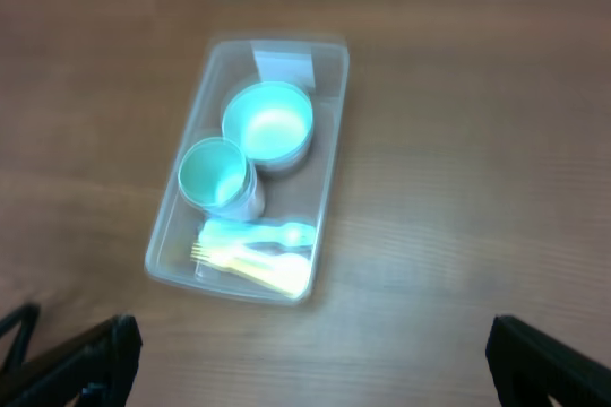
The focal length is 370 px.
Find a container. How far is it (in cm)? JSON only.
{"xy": [304, 62], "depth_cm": 49.1}
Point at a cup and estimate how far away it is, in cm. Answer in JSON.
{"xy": [222, 188], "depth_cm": 45.0}
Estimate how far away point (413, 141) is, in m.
0.505
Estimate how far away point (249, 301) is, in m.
0.465
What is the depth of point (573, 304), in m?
0.407
